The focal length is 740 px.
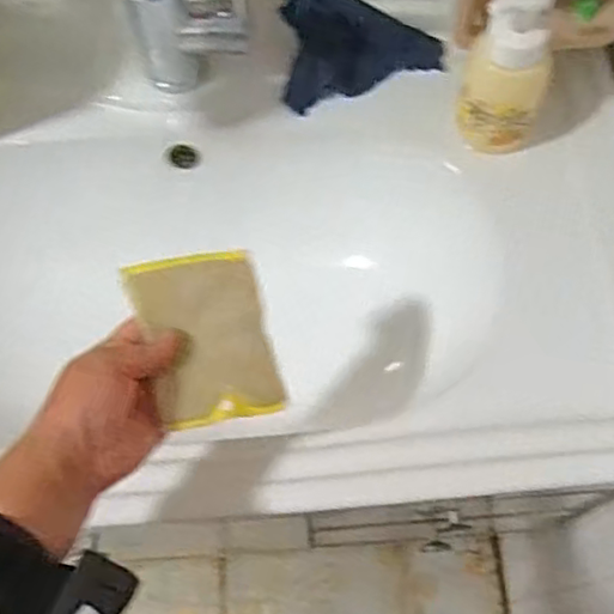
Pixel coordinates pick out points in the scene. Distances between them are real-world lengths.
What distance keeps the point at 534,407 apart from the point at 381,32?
0.369 m

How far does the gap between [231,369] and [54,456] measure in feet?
0.391

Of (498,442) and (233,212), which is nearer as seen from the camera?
(498,442)

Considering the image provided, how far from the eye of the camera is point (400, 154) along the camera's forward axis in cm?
69.8

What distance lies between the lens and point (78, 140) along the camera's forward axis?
67.6 cm

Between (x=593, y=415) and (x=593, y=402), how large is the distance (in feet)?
0.035

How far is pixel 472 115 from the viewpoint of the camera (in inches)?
24.10

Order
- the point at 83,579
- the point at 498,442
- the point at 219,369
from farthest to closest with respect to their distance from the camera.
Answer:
the point at 498,442 → the point at 219,369 → the point at 83,579

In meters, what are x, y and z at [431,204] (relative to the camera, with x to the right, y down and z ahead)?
(0.118, -0.097, 0.692)

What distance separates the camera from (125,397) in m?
0.439

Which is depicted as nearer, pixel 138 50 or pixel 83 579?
pixel 83 579

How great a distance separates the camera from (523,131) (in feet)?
1.985

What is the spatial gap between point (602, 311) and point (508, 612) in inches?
30.44

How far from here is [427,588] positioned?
119.0 cm

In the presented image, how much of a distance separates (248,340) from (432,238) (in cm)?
27.0

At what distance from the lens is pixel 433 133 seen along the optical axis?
2.266ft

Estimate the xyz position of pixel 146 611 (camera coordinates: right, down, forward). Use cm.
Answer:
(-25.7, 48.9, 121.9)

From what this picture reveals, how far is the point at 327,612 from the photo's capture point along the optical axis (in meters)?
1.213

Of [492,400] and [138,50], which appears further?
[138,50]

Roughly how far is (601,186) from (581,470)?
250 millimetres

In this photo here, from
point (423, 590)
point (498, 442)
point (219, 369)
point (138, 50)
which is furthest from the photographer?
point (423, 590)

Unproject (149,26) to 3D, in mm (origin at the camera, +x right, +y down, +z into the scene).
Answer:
(-138, -244, 646)

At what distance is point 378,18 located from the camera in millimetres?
676
